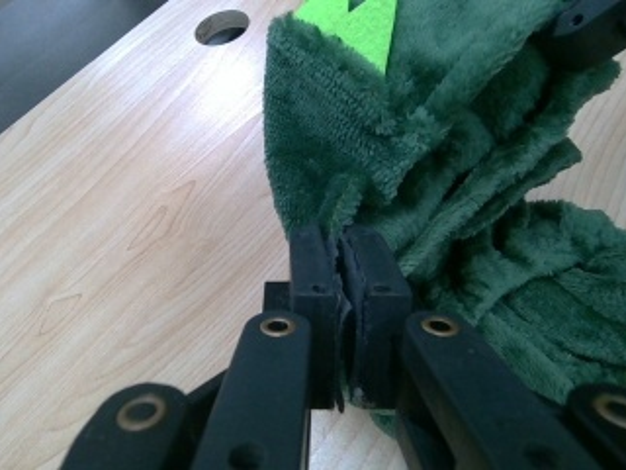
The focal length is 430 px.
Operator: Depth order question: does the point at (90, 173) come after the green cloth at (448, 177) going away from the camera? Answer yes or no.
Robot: yes
